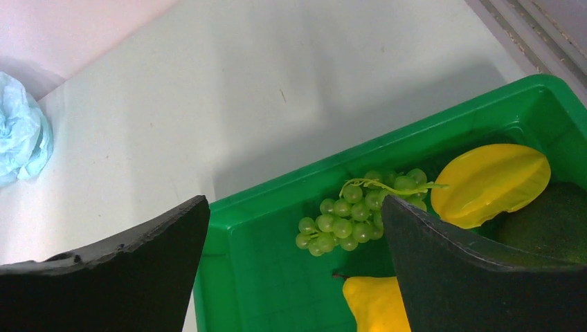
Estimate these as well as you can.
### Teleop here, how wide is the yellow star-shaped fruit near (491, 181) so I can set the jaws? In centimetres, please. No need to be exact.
6 cm

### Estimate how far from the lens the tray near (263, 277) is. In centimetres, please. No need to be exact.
34 cm

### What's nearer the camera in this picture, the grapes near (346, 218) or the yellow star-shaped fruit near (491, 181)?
the yellow star-shaped fruit

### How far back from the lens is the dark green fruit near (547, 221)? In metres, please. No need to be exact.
0.22 m

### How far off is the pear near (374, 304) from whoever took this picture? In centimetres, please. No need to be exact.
24 cm

